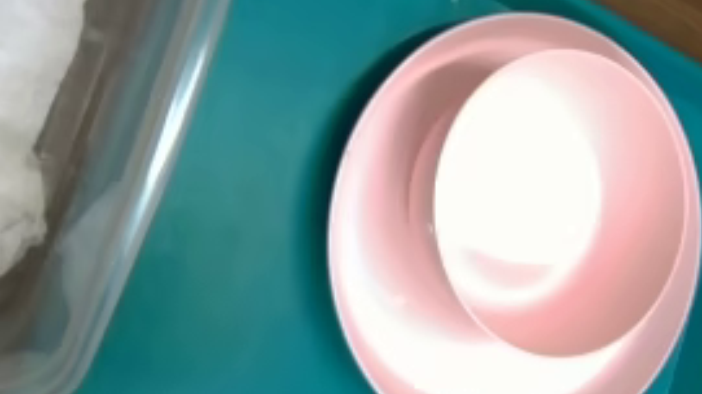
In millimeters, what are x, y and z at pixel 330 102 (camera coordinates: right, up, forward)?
(-7, 37, 338)

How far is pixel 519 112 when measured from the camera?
0.365 m

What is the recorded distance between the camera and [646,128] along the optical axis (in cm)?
37.5

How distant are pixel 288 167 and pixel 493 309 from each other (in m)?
0.109

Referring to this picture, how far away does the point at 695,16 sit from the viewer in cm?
40.9

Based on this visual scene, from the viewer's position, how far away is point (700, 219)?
1.345 ft

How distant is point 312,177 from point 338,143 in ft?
0.057

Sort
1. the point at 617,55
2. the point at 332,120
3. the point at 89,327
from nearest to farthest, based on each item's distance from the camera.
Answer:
the point at 89,327 → the point at 332,120 → the point at 617,55

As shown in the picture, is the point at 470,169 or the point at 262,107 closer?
the point at 262,107

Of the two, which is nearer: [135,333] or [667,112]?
[135,333]

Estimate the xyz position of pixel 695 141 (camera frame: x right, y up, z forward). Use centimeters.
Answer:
(17.2, 2.8, 40.5)

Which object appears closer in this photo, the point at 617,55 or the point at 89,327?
the point at 89,327

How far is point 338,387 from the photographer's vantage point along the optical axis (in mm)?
341

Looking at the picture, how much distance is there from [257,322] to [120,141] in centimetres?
11.1

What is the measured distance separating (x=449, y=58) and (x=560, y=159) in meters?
0.073

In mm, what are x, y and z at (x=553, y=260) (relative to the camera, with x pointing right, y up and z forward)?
(92, -29, 374)

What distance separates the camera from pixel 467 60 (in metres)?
0.348

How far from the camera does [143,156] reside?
21.0 centimetres

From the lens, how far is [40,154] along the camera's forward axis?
0.288 metres

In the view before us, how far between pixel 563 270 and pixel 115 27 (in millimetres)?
213

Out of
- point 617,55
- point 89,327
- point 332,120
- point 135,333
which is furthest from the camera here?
point 617,55

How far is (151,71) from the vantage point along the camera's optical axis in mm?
229

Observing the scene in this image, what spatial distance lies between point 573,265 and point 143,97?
225 mm
